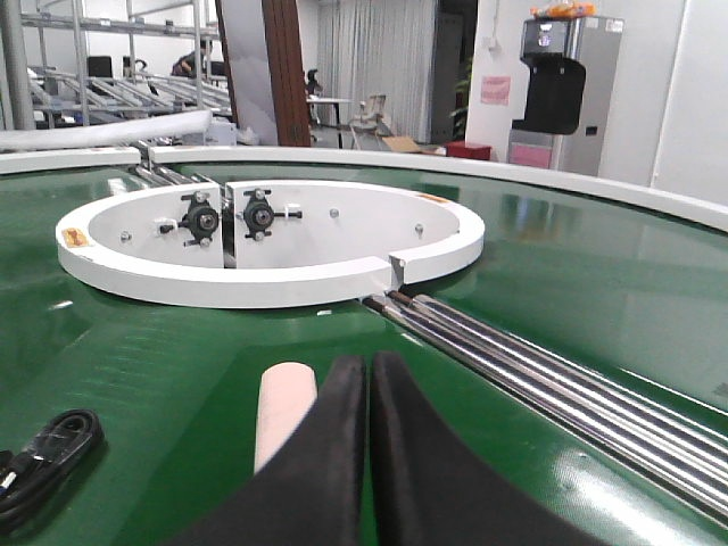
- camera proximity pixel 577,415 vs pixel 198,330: Pixel 577,415
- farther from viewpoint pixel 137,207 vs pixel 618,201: Pixel 618,201
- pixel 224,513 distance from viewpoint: 6cm
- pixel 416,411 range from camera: 9cm
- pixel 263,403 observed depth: 37cm
